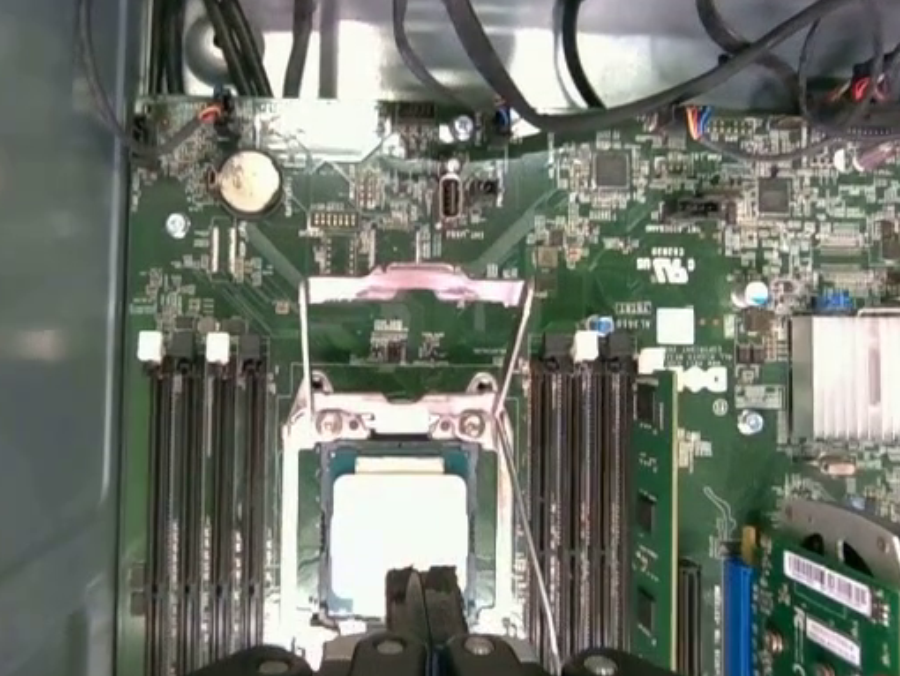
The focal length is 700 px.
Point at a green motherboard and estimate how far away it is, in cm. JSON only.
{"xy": [577, 276], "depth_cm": 23.8}
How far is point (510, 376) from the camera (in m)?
0.231
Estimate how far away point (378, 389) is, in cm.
23.2
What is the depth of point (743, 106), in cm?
25.7
